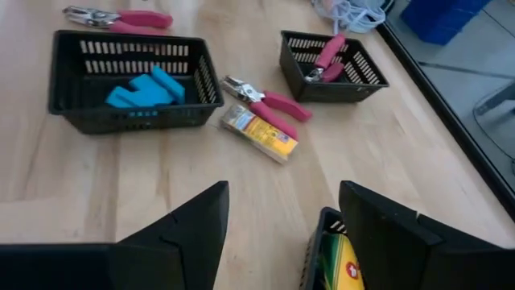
How far away along the pointing direction is the yellow block located at (257, 132) from the gripper fingertips? Round it. Tell me briefly. -> 21 centimeters forward.
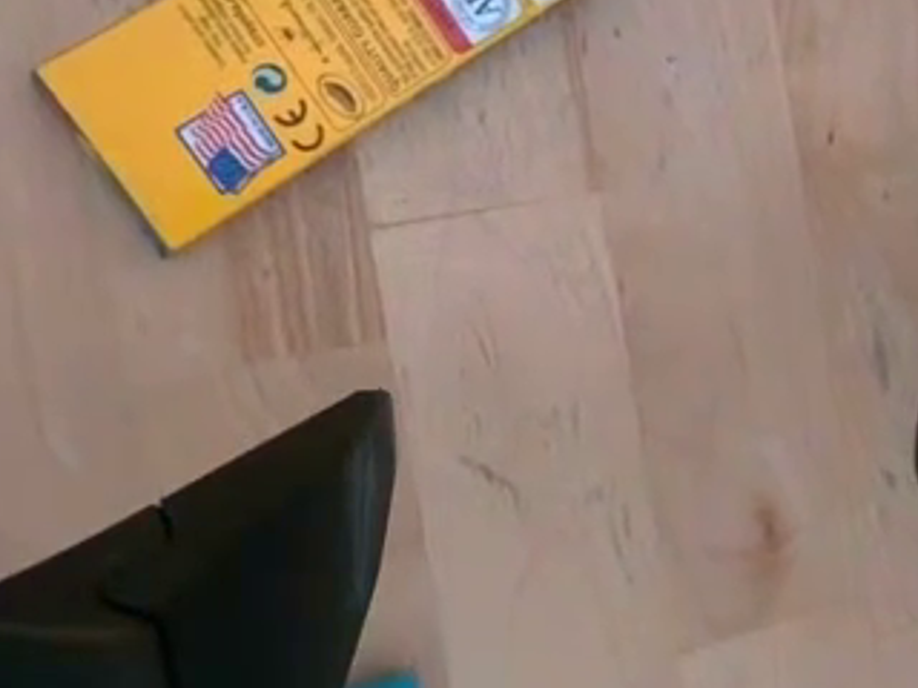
How far away along the pointing direction is the yellow box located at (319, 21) from the gripper fingertips? Round it. Tell me briefly. -> 7 centimeters forward.
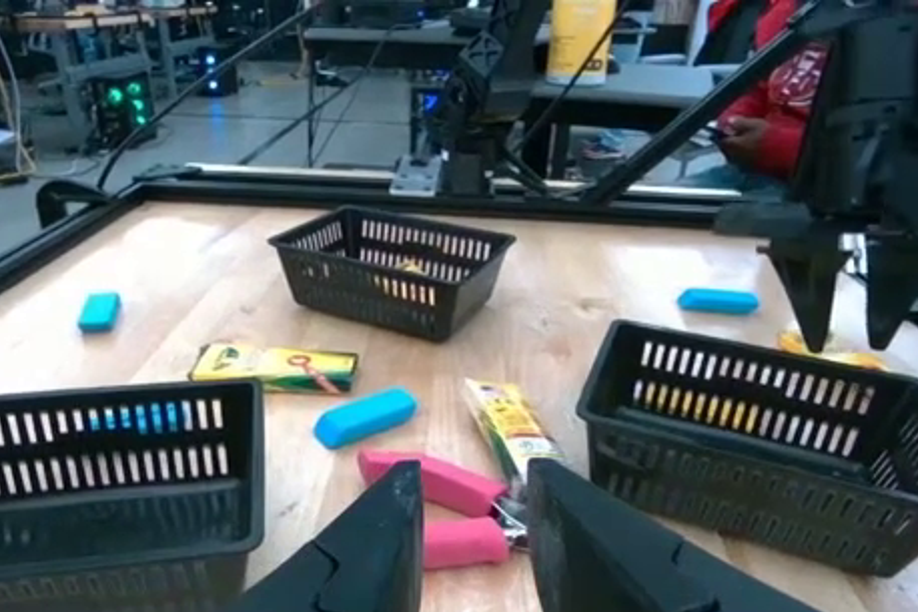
How far away along the pointing direction is the blue eraser from the gripper fingertips? Round it. Tell me briefly. -> 23 centimeters forward.
